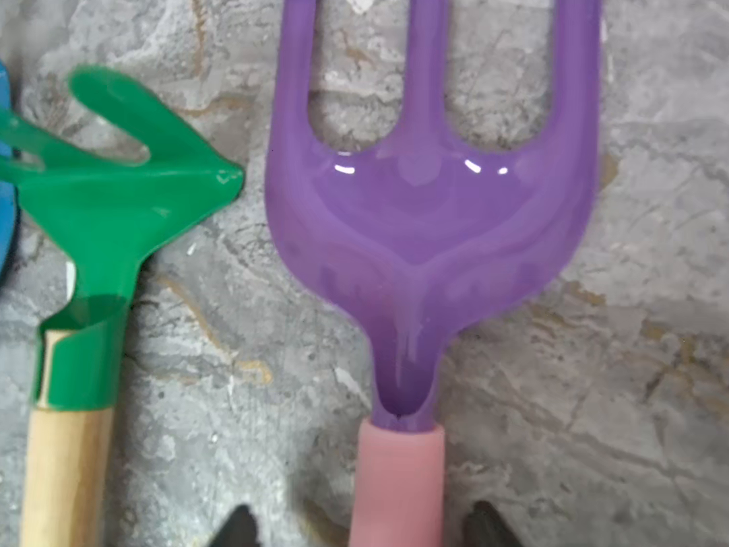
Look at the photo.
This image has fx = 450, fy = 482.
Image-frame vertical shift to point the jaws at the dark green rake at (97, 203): up
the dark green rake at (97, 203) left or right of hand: left
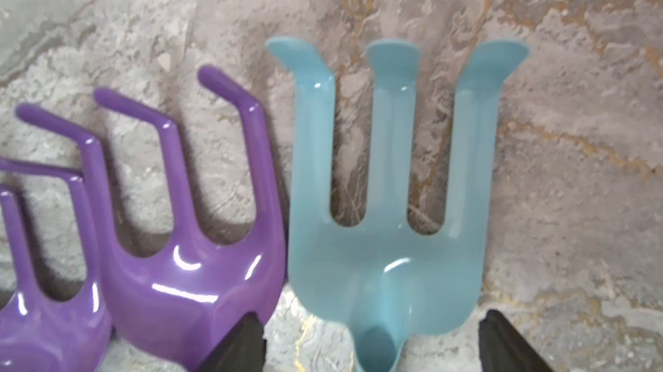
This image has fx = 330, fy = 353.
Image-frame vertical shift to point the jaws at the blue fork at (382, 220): up
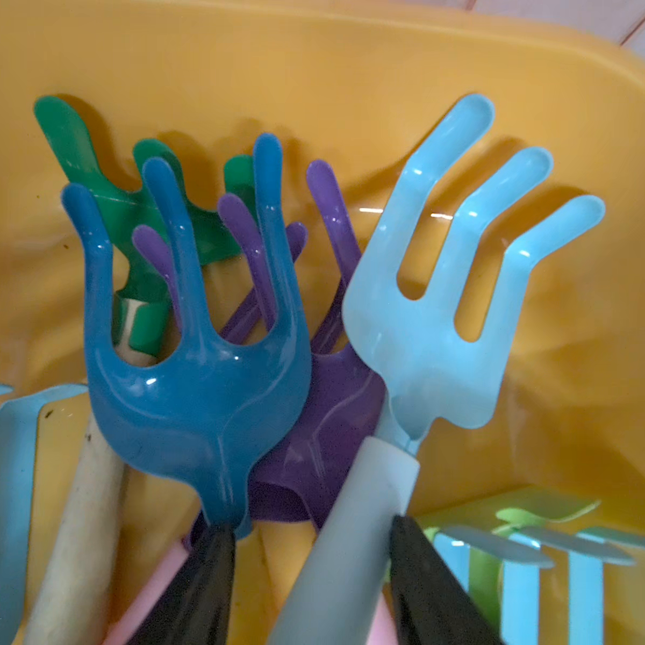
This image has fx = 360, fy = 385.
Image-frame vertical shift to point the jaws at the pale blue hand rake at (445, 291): up
